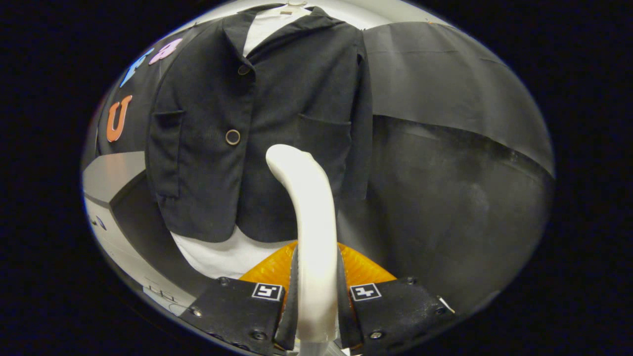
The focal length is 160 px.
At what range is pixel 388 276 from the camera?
77 millimetres

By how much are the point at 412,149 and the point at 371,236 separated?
1.398ft

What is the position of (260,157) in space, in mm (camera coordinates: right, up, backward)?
(-83, 36, -206)

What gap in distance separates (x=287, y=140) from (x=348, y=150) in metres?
0.10

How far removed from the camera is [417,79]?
0.33 meters

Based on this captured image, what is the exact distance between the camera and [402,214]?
1.558 feet

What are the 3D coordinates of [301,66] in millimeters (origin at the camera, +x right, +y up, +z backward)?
(-29, 196, -175)

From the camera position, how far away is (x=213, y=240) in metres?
0.21

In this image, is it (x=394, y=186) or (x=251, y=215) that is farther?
(x=394, y=186)

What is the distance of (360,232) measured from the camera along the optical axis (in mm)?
658

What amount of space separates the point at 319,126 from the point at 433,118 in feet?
1.17

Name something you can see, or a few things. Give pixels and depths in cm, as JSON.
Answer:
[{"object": "steamer handle", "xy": [309, 222], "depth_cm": 11.7}]

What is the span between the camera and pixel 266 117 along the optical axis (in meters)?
0.19

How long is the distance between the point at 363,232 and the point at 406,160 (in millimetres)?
394

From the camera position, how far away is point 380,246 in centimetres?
57.0

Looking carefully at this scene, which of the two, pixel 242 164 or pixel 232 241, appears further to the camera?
pixel 232 241

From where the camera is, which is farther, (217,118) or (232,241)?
(232,241)

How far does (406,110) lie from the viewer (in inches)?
15.63
